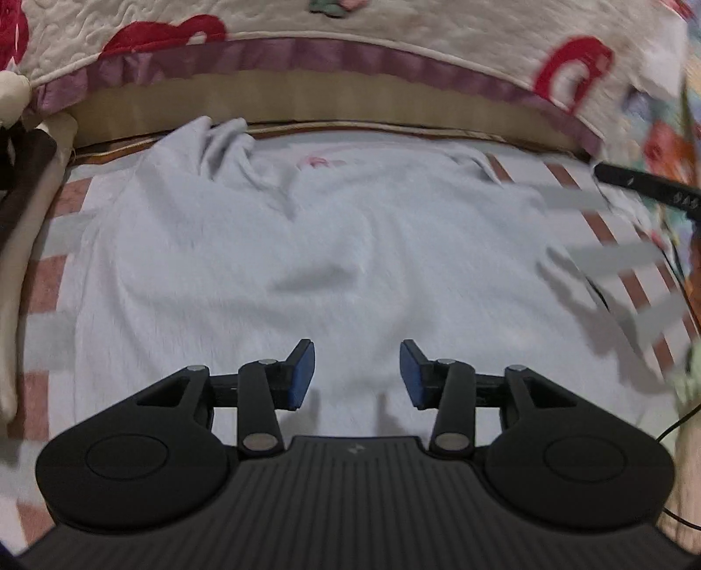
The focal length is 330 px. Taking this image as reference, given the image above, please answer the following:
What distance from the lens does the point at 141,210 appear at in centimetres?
29.1

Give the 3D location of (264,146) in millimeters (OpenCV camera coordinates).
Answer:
(-112, -161, 391)

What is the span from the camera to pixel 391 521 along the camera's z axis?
0.137 feet

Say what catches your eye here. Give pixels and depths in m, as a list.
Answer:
- pale blue garment (306, 245): 0.304 m

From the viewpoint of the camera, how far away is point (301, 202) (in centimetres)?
34.1

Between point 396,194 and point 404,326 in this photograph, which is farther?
point 396,194

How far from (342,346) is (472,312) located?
0.13 m

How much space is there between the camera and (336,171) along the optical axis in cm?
38.1

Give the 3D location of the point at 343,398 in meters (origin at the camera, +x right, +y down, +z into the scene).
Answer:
(-0.007, 0.095, 0.232)

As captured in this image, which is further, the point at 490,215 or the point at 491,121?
the point at 491,121

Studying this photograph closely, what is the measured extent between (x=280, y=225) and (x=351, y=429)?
0.642 feet

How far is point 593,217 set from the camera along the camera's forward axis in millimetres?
470

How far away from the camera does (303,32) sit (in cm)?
31.3

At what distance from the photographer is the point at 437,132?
0.49 metres

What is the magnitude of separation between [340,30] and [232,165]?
0.21 meters

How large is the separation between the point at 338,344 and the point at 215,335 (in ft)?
0.32

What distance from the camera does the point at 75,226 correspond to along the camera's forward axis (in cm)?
27.0

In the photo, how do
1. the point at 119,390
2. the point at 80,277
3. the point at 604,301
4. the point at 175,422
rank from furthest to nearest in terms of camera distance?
the point at 604,301
the point at 80,277
the point at 119,390
the point at 175,422
